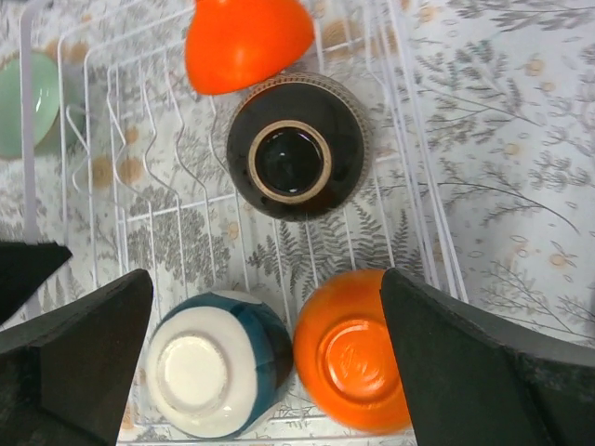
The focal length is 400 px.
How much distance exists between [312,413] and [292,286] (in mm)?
106

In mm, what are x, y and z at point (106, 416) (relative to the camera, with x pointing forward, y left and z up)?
(104, 52, -53)

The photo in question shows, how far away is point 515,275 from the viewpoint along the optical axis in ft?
1.02

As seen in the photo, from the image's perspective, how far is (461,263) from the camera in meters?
0.32

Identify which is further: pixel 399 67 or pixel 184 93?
pixel 184 93

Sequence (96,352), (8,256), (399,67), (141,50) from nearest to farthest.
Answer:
(96,352)
(8,256)
(399,67)
(141,50)

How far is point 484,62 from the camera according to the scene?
1.110 ft

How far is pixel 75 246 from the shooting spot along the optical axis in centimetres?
42.7

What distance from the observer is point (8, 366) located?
2.55 inches

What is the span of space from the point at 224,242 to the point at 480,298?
221mm

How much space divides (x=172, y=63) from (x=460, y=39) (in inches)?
11.12

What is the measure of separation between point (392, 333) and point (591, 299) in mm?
235

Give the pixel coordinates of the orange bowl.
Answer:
(349, 348)

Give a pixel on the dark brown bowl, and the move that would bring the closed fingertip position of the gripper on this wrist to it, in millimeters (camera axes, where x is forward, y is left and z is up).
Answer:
[297,149], offset (108, -12, 67)

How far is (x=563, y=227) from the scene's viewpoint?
1.005 feet

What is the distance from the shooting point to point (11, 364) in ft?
0.21

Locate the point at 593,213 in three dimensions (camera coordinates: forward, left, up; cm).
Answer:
(30.3, -21.2, 0.7)

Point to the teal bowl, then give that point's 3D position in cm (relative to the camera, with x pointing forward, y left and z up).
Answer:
[218, 362], at (26.9, 5.4, -9.5)

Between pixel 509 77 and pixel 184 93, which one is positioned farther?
pixel 184 93

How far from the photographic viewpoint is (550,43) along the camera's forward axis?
0.33 meters
